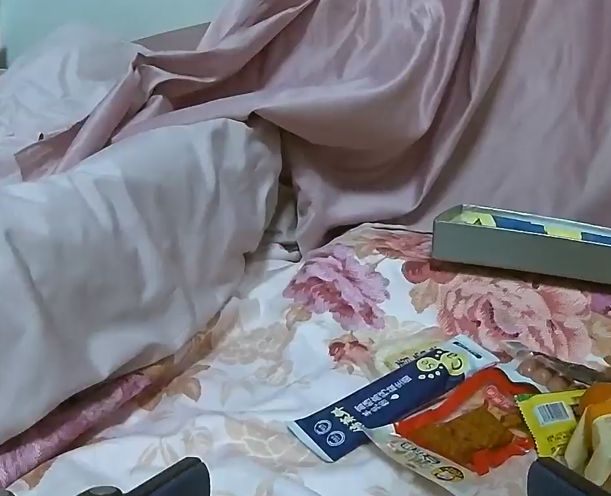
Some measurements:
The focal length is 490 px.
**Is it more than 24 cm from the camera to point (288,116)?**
Yes.

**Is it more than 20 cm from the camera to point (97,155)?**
Yes.

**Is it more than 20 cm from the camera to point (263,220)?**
Yes.

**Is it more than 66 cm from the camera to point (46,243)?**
No.

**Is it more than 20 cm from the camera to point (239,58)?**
Yes.

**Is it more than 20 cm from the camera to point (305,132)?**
Yes.

